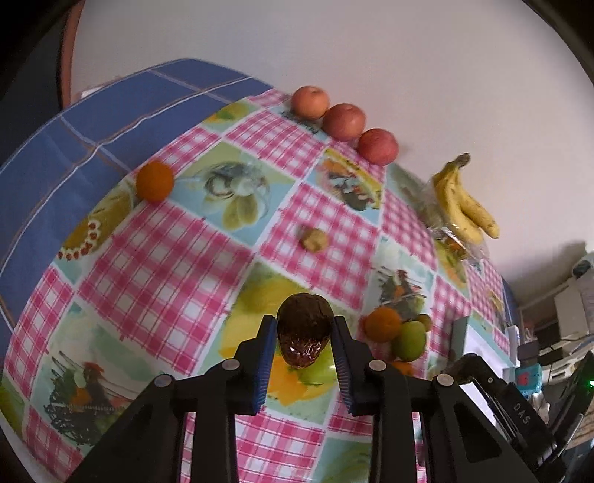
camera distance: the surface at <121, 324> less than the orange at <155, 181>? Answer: Yes
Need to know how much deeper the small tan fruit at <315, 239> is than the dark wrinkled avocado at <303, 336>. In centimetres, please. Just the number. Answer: 10.3
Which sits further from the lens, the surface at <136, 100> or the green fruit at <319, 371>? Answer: surface at <136, 100>
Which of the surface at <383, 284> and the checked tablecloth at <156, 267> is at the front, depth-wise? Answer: checked tablecloth at <156, 267>
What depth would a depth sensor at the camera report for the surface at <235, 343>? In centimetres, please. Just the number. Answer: 16.6
